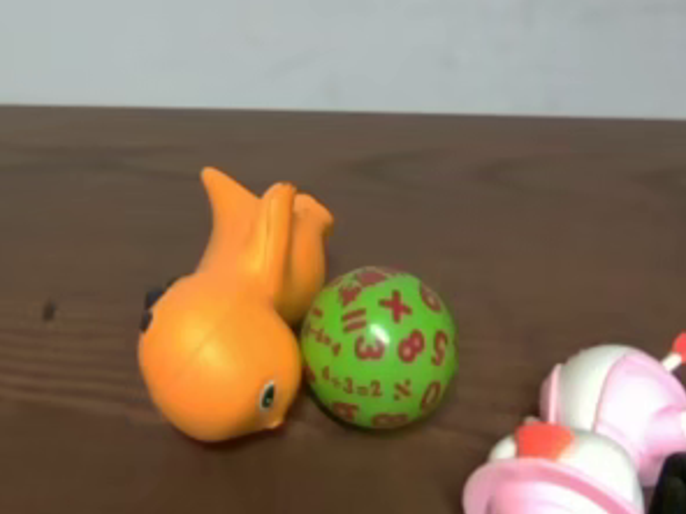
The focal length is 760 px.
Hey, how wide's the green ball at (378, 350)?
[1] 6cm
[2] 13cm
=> [1]
